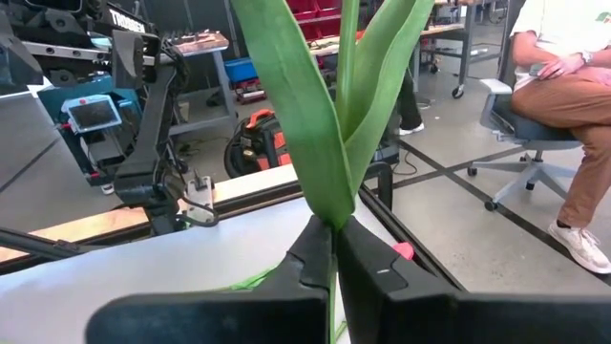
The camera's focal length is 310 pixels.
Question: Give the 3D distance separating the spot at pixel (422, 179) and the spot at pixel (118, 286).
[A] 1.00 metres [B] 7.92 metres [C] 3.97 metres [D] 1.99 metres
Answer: D

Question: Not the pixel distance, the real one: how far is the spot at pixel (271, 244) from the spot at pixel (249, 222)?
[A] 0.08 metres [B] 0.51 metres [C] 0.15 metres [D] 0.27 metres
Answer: A

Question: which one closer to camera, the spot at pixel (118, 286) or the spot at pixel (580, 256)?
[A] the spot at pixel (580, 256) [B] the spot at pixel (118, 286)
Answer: B

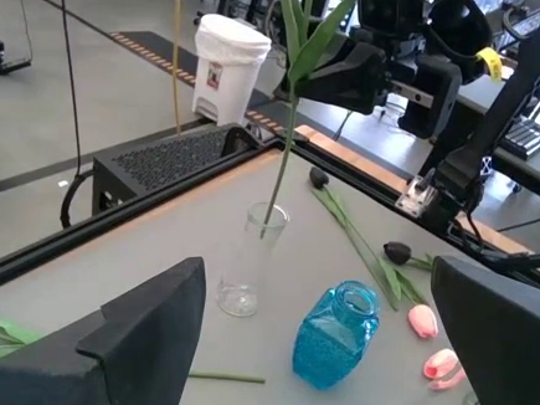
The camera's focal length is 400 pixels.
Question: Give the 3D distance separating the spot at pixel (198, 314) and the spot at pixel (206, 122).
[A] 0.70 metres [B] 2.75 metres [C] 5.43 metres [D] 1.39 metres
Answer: B

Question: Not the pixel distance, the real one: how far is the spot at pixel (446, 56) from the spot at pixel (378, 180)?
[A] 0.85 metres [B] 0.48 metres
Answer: B

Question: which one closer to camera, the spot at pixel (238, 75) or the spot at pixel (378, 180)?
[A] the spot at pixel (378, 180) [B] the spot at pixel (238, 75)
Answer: A

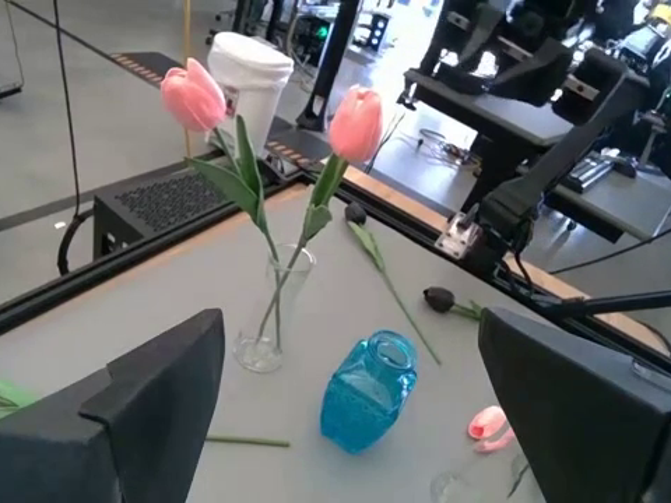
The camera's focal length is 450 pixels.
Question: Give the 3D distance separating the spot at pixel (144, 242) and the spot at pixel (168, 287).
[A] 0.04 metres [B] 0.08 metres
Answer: B

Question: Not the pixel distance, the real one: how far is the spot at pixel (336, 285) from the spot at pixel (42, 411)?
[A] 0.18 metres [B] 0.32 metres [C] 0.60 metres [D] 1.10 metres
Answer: C

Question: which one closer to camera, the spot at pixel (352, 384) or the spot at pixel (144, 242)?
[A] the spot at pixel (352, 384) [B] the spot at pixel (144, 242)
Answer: A

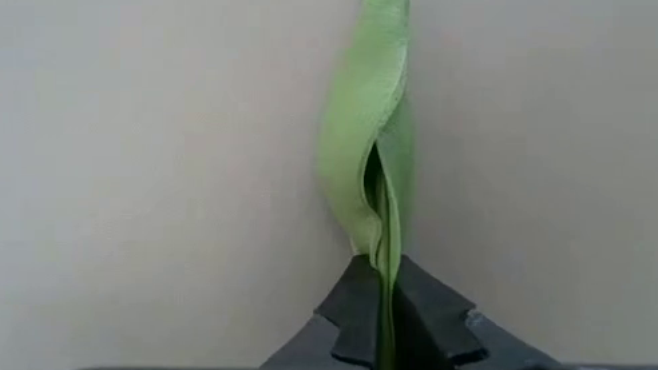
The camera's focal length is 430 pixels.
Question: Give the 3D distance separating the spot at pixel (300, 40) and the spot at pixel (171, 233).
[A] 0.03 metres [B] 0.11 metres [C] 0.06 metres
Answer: C

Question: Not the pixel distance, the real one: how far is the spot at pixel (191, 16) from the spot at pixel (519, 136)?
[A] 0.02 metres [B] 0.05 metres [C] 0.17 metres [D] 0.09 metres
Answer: D

